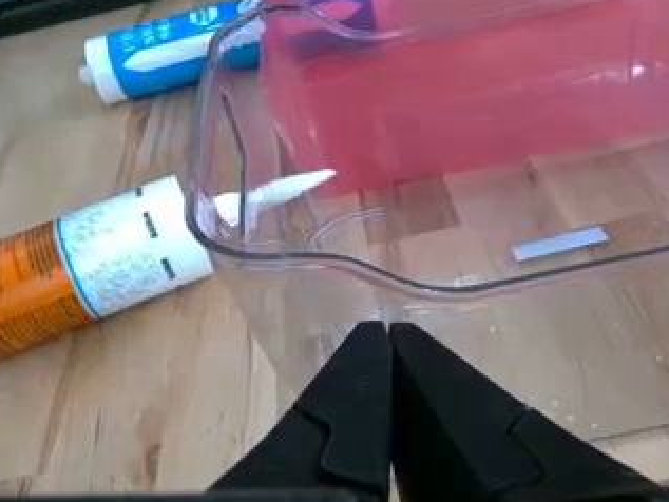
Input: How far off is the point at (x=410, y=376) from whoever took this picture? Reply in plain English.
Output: The point at (x=410, y=376) lies at roughly 3.3 in from the camera.
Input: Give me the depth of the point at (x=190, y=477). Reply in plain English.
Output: From the lens, the point at (x=190, y=477) is about 9.3 in away.
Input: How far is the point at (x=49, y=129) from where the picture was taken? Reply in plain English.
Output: Measured from the camera, the point at (x=49, y=129) is 19.1 in away.
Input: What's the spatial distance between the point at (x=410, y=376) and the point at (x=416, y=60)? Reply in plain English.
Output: The point at (x=410, y=376) and the point at (x=416, y=60) sit about 9.2 in from each other.
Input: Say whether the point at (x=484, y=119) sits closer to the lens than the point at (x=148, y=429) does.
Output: No.
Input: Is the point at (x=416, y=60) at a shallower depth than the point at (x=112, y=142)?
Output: Yes.
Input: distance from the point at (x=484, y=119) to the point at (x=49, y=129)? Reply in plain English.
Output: From the point at (x=484, y=119) to the point at (x=49, y=129) it is 12.7 in.
